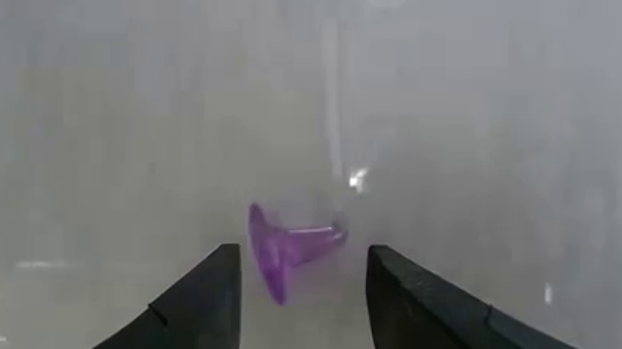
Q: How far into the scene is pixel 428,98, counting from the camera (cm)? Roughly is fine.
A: Roughly 12 centimetres from the viewpoint.
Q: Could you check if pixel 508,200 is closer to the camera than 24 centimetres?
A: Yes
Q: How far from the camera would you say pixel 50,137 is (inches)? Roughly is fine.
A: Its depth is about 5 inches.
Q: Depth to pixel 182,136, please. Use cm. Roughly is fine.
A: It's about 13 centimetres away.
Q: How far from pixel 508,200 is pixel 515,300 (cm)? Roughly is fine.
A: Just about 2 centimetres.
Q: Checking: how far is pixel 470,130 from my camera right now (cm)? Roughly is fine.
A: 11 centimetres.
